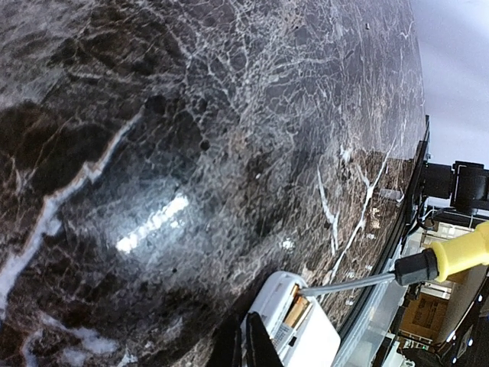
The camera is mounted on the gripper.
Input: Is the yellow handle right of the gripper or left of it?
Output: right
